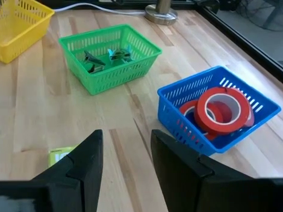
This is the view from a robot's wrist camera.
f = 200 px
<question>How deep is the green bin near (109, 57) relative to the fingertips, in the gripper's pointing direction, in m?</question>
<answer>0.294 m forward.</answer>
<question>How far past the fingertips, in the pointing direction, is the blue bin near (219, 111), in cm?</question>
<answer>15.5 cm ahead.</answer>
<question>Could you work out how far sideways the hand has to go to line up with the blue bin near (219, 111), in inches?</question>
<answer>5.3 in right, roughly.</answer>
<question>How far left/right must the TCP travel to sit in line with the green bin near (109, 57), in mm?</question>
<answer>Roughly 18 mm left for the green bin near (109, 57).</answer>
